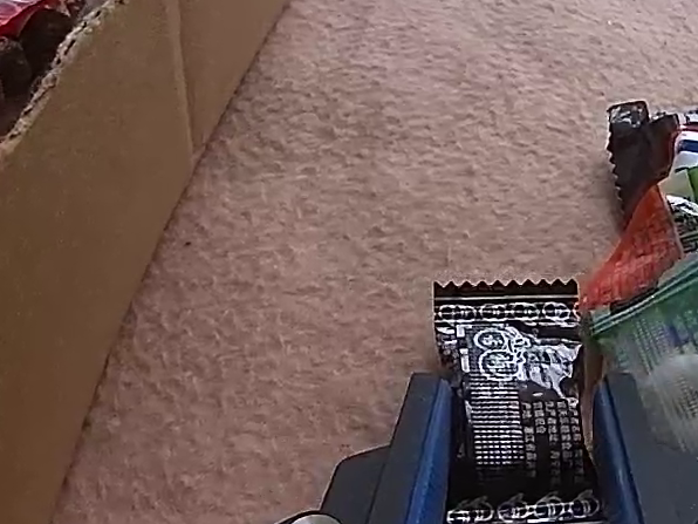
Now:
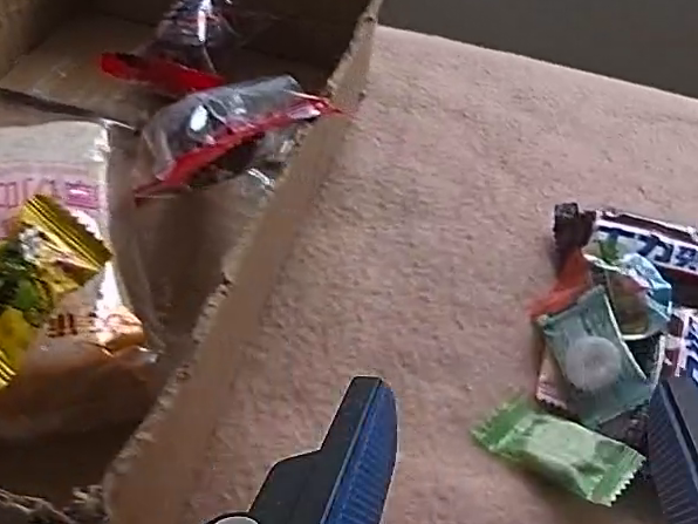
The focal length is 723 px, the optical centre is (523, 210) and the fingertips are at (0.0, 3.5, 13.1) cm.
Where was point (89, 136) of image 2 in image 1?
out of view
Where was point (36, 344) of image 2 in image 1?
out of view
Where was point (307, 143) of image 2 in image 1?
[125, 20]
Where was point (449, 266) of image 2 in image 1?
[433, 229]
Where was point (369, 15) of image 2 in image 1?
out of view
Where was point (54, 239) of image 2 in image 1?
out of view
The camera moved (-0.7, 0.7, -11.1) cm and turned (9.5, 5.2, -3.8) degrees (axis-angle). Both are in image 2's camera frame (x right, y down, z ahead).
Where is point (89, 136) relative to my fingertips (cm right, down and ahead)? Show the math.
In image 1: out of view, so can't triangulate
Depth ≈ 20.5 cm
Right of the camera ≈ -14.2 cm
Down from the camera ≈ -2.4 cm
From the fingertips = (right, down, depth) - fingertips = (-14.2, -2.4, 20.5) - (0.0, 3.5, 13.1) = (-14.2, -5.9, 7.4) cm
If I closed now, would that point be between the fingertips? no
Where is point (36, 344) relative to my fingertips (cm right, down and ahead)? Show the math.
In image 1: out of view, so can't triangulate
Depth ≈ 13.9 cm
Right of the camera ≈ -11.4 cm
Down from the camera ≈ 3.1 cm
From the fingertips = (right, down, depth) - fingertips = (-11.4, 3.1, 13.9) - (0.0, 3.5, 13.1) = (-11.4, -0.4, 0.8) cm
If I closed now, would that point be between the fingertips? no
